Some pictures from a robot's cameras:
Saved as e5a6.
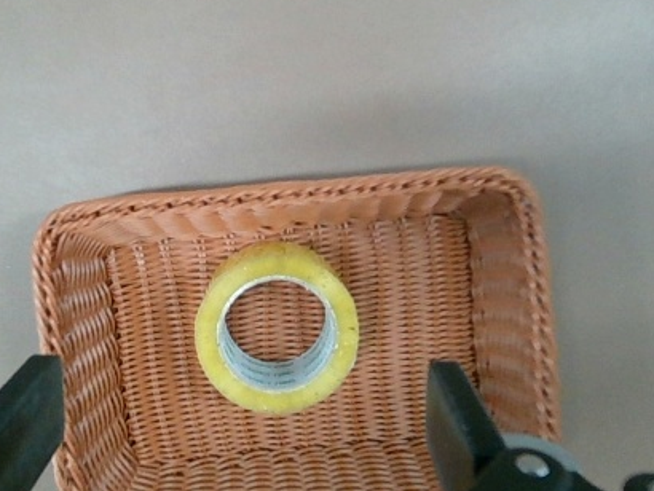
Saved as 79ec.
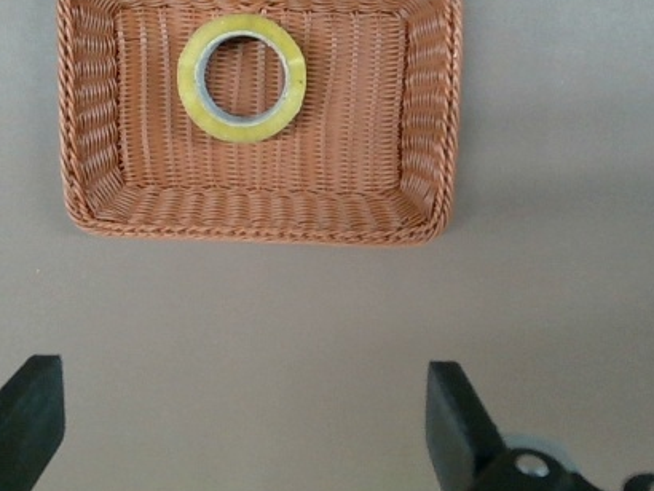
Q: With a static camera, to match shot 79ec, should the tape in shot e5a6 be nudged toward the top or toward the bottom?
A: Toward the top
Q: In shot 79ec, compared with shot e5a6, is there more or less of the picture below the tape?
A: More
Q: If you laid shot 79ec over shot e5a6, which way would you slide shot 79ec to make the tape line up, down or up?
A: Down
